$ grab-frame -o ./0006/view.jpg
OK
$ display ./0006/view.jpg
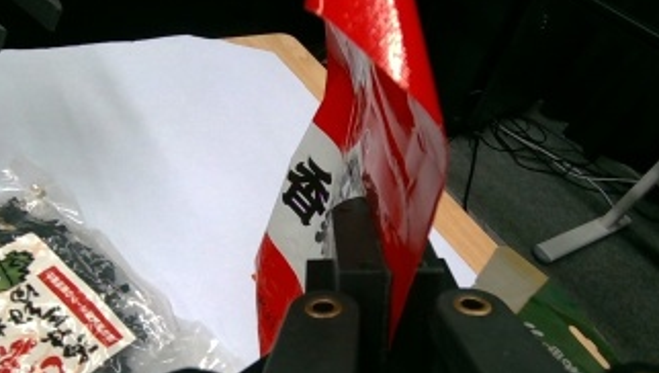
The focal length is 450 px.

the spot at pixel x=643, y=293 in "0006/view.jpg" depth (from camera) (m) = 1.442
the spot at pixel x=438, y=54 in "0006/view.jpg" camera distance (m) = 1.686
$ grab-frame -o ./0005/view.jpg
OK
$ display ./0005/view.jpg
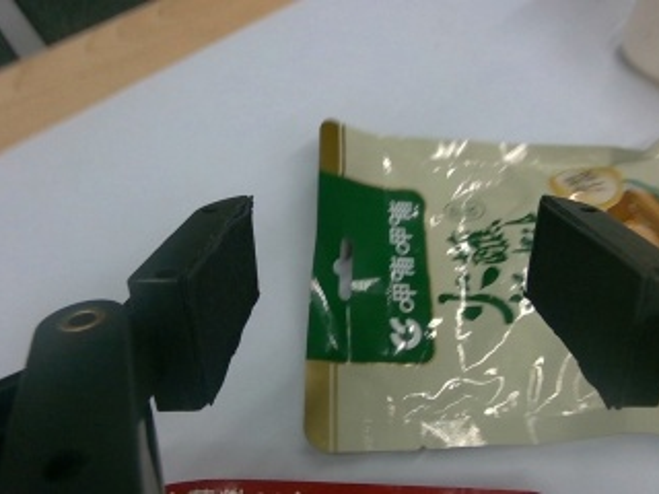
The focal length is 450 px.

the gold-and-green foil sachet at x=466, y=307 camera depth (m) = 0.173
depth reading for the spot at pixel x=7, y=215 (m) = 0.195
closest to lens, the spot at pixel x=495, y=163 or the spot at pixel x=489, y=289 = spot at pixel x=489, y=289
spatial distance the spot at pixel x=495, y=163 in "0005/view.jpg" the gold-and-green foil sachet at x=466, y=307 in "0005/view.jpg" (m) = 0.075
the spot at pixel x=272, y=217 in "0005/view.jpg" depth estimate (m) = 0.193
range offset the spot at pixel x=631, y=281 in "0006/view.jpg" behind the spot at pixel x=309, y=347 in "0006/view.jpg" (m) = 1.410
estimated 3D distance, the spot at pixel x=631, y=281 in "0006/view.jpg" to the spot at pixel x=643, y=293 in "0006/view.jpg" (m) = 0.050
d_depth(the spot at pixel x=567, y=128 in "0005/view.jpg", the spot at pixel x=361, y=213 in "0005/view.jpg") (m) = 0.033
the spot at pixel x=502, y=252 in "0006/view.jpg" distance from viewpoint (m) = 0.244
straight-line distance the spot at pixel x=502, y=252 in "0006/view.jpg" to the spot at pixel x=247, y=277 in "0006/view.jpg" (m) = 0.225
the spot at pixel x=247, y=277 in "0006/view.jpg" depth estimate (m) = 0.387
